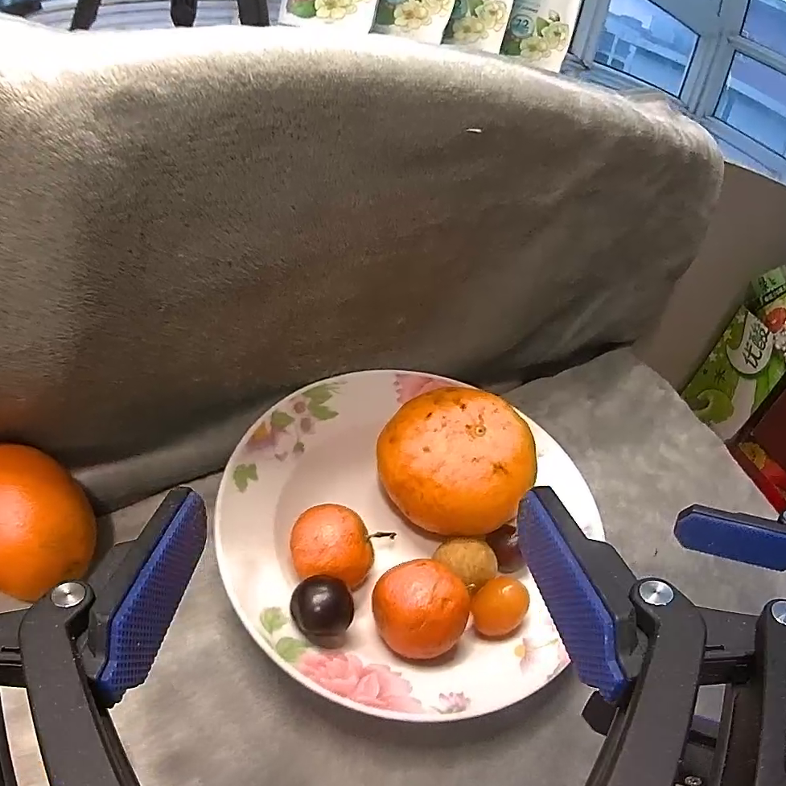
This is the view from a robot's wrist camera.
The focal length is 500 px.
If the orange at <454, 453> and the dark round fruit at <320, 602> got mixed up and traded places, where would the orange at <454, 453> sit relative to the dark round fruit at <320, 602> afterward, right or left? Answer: left
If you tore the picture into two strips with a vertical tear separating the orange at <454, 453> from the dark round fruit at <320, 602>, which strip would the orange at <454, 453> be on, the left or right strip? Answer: right
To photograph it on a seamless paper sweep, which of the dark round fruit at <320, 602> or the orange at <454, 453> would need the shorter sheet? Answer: the dark round fruit
